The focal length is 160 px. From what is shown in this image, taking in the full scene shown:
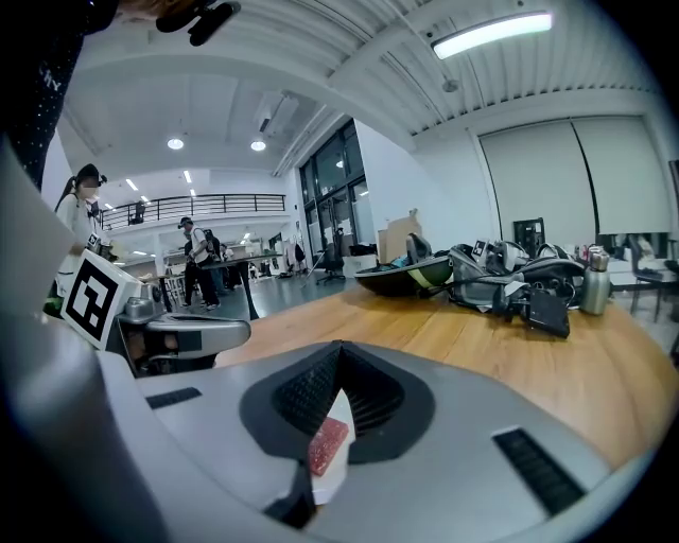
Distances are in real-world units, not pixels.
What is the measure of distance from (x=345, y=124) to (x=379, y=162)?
219.0 cm

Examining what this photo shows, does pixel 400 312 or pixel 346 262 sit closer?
pixel 400 312

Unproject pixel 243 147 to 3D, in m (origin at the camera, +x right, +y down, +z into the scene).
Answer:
(-3.795, -4.536, 4.734)

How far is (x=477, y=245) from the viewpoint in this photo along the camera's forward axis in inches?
18.19

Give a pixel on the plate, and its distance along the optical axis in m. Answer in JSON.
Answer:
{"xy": [340, 412], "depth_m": 0.160}

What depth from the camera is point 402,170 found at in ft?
9.194

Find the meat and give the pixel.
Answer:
[326, 445]

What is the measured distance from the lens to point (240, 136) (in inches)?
160.00

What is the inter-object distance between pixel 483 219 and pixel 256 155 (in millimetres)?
7358

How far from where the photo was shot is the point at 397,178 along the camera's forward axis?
2.937 meters

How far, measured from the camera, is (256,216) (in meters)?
5.570

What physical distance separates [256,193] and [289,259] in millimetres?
2980

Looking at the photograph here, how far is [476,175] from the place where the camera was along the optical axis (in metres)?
1.903

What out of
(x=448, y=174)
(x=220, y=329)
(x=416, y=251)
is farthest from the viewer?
(x=448, y=174)

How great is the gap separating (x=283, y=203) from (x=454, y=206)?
19.490 feet

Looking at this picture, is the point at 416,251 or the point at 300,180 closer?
the point at 416,251

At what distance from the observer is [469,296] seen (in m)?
0.380

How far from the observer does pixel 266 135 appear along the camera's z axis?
4.229m

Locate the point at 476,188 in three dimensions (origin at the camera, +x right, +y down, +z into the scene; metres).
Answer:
(2.105, -1.242, 1.961)
